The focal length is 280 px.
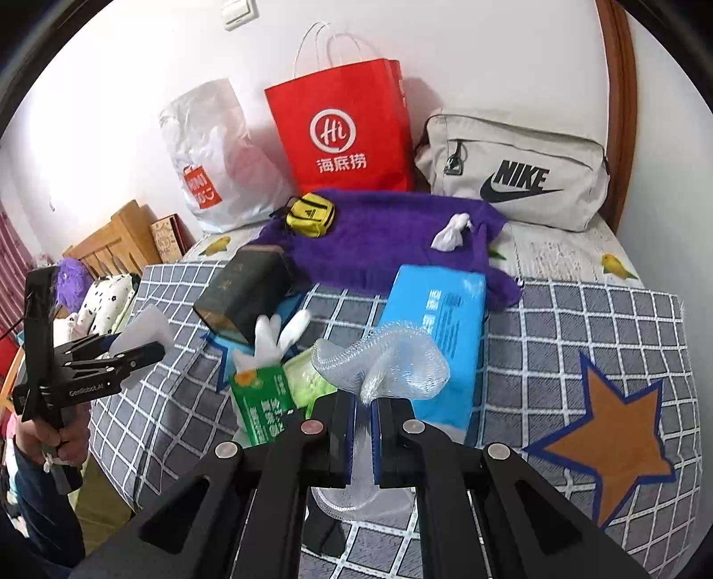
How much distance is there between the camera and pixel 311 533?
0.160m

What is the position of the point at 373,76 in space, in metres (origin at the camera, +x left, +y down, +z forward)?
(-0.017, -0.357, 0.323)

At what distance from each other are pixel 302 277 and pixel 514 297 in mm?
272

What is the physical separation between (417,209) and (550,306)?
27.0 centimetres

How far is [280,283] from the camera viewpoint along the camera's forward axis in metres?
0.346

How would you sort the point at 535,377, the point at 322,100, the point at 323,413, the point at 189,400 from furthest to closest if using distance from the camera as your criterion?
the point at 322,100 → the point at 189,400 → the point at 535,377 → the point at 323,413

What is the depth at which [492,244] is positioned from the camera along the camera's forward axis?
36.1 cm

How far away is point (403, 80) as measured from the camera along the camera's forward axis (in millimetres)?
410

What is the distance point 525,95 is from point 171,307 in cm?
80.0

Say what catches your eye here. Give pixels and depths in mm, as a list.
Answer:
- beige pouch [517, 174]: 346 mm

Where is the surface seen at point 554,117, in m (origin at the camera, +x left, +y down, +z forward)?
(-0.406, -0.393, 0.370)

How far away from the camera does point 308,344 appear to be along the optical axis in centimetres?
29.9

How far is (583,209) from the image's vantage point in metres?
0.329

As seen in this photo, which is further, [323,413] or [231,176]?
[231,176]

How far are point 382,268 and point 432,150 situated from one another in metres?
0.272

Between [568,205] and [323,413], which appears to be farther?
[568,205]

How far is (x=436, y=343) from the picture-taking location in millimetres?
202

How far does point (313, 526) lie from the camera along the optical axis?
16.5cm
